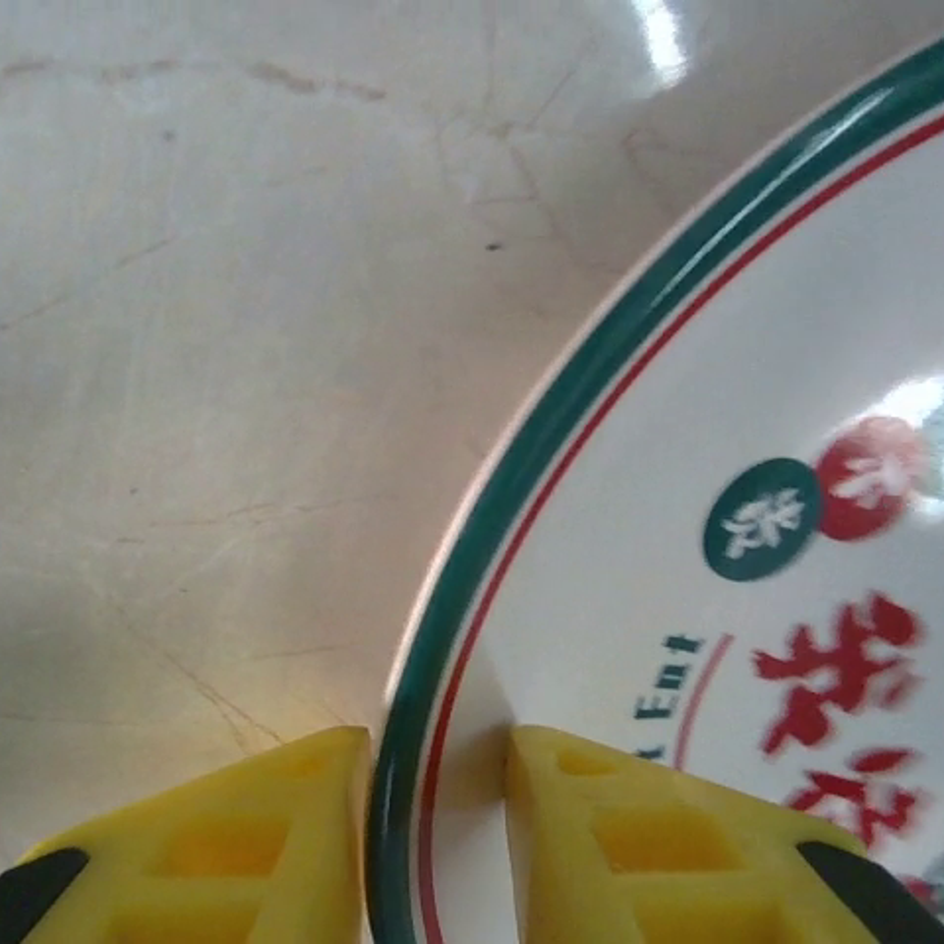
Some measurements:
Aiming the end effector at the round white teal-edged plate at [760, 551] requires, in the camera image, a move up.
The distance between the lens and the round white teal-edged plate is ten centimetres.
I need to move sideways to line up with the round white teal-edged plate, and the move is four centimetres right.
